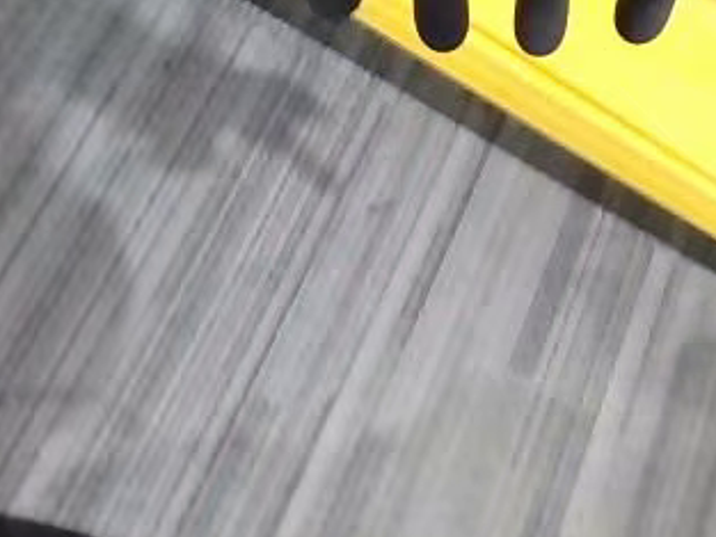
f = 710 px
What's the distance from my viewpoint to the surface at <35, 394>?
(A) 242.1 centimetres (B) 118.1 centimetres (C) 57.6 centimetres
(C) 57.6 centimetres
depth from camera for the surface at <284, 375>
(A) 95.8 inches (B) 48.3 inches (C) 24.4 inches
(C) 24.4 inches
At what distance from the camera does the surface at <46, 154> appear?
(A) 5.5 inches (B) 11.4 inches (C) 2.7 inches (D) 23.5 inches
(D) 23.5 inches
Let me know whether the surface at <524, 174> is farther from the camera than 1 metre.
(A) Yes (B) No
(B) No
